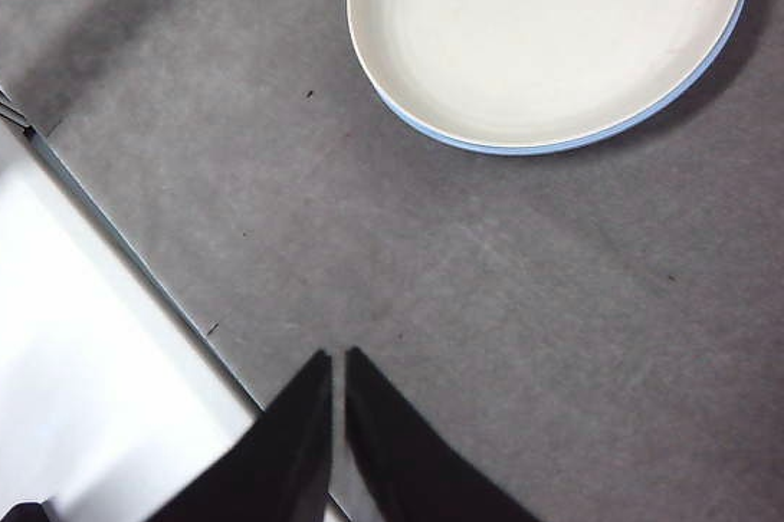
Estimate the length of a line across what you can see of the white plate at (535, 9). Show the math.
Actual size ≈ 19.9 cm
Edges: (348, 12), (738, 12)
Size in pixels = 738 − 348 = 390 px
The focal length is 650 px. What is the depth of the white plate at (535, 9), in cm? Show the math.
Depth = focal length × actual size / size in pixels = 650 × 19.9 / 390 = 33.2 cm
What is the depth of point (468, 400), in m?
0.31
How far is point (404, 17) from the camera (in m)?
0.39
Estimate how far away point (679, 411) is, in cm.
27.9
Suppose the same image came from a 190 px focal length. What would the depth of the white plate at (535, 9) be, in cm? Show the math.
Depth = focal length × actual size / size in pixels = 190 × 19.9 / 390 = 9.7 cm
